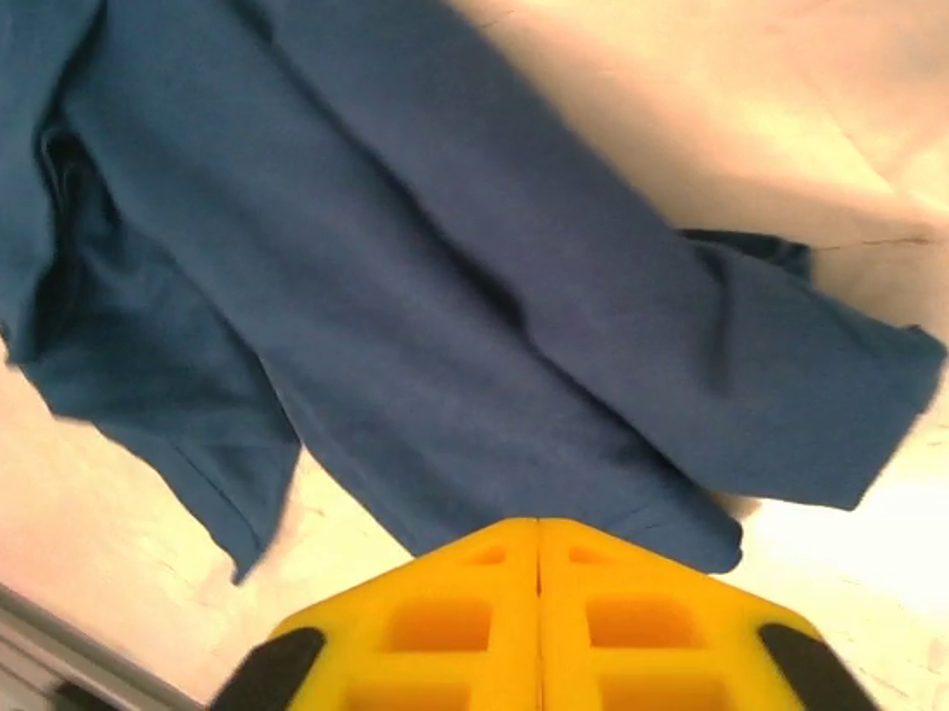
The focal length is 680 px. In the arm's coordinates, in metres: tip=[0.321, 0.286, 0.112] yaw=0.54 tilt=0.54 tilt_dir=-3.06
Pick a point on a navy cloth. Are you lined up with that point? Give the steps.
Navy cloth: pixel (287, 218)
Going straight down, the gripper lands at: (685, 386)
Offset right in the image ≈ -0.123 m
Offset up in the image ≈ 0.033 m
Image right, in the arm's axes = (cos(yaw), sin(yaw)) = (cos(0.54), sin(0.54)) = (0.858, 0.514)
Image up, in the arm's axes = (-sin(yaw), cos(yaw)) = (-0.514, 0.858)
Move = offset right × image right + offset up × image up = -0.123 × (0.858, 0.514) + 0.033 × (-0.514, 0.858) = (-0.122, -0.035) m
Goal = tip + move = (0.321, 0.286) + (-0.122, -0.035) = (0.199, 0.251) m
Distance to move = √((-0.122)² + (-0.035)²) = 0.127 m
Lined up (within 0.02 m)? 0.127 ≥ 0.02, so no
